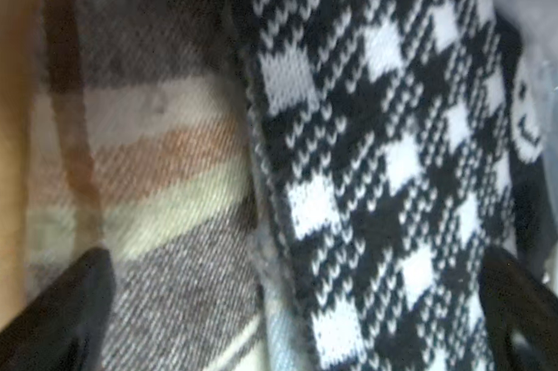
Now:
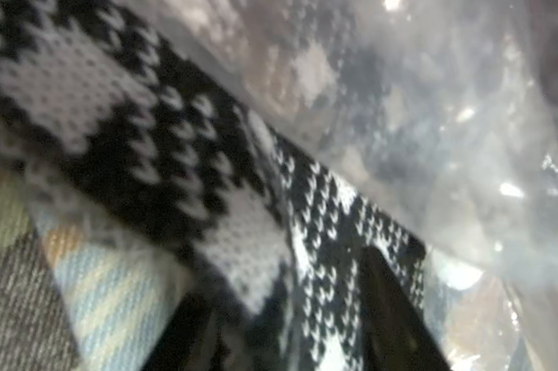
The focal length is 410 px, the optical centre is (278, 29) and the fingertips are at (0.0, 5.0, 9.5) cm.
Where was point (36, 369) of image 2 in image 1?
[240, 303]
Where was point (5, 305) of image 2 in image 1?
[232, 244]
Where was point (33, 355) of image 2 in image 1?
[239, 291]
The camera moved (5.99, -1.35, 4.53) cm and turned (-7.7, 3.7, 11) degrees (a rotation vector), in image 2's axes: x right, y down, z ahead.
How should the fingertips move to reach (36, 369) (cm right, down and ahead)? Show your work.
In image 1: (240, 303)
Lens distortion: small
Corrected for the turn = (240, 303) rotated by (7.7, -3.7, -11) degrees = (261, 235)
Disparity in x = 261 - 36 = 225 px
Pixels from centre = 261 - 278 = -17 px
Depth = (focal length × move right - pixels from centre × move ahead) / disparity = (410 × 5.99 - (-17) × 4.53) / 225 = (2455.9 - (-77.01)) / 225 = 2532.91 / 225 = 11.3 cm
Right of the camera ≈ -6.7 cm
Down from the camera ≈ 8.8 cm
Offset = (right, down, depth) - fingertips = (-6.7, 8.8, 11.3) - (0.0, 5.0, 9.5) = (-6.7, 3.8, 1.8) cm
If I closed now, would that point be between the fingertips? no
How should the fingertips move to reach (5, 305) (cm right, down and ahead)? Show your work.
In image 1: (232, 244)
Lens distortion: small
Corrected for the turn = (232, 244) rotated by (7.7, -3.7, -11) degrees = (243, 186)
Disparity in x = 243 - 5 = 238 px
Pixels from centre = 243 - 278 = -35 px
Depth = (focal length × move right - pixels from centre × move ahead) / disparity = (410 × 5.99 - (-35) × 4.53) / 238 = (2455.9 - (-158.55)) / 238 = 2614.45 / 238 = 11.0 cm
Right of the camera ≈ -7.4 cm
Down from the camera ≈ 7.0 cm
Offset = (right, down, depth) - fingertips = (-7.4, 7.0, 11.0) - (0.0, 5.0, 9.5) = (-7.4, 2.0, 1.5) cm
If I closed now, would that point be between the fingertips? no
